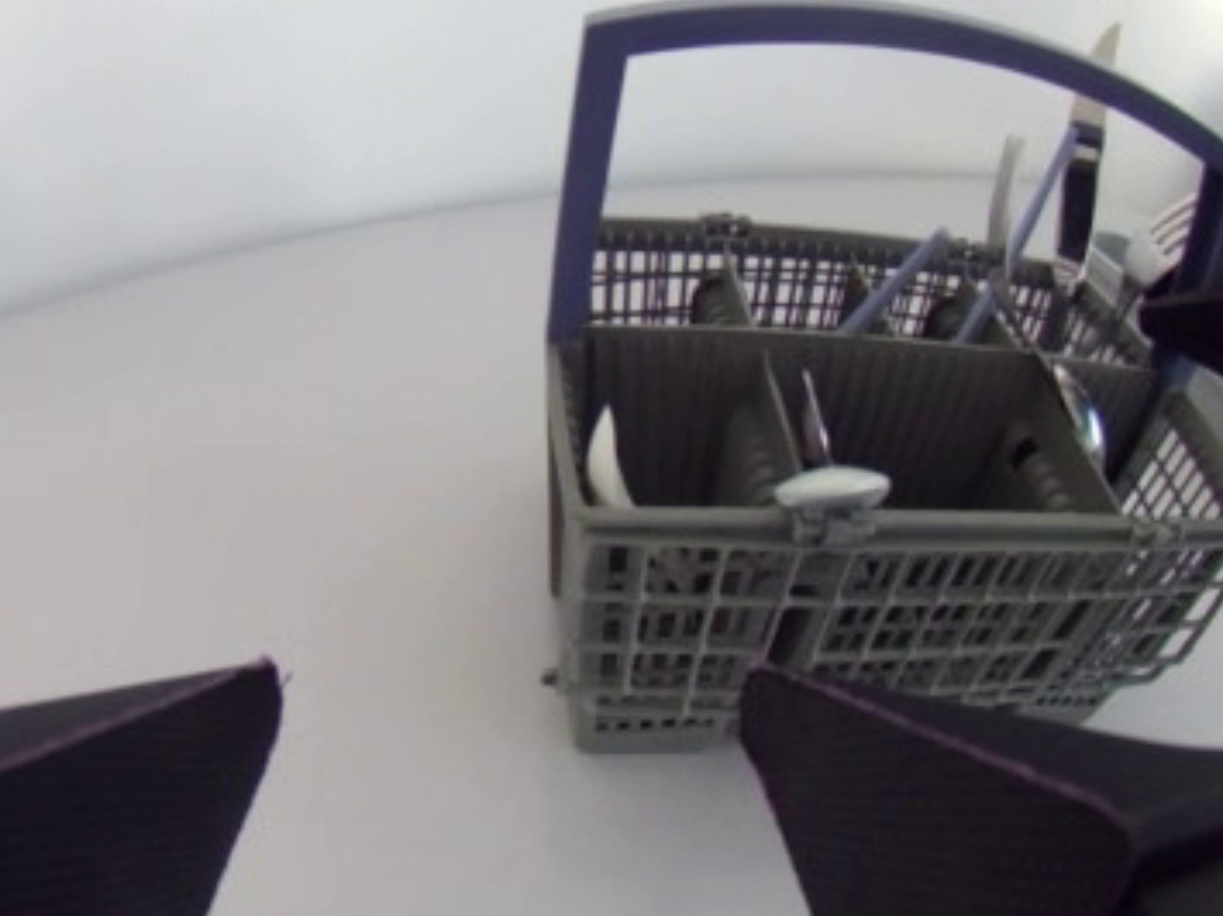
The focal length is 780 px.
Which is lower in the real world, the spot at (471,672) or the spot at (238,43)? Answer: spot at (471,672)
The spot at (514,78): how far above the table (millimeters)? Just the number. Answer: 97
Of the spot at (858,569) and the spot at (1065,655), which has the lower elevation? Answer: spot at (1065,655)
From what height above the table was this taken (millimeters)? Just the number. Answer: 237
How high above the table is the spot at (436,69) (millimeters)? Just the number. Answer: 110
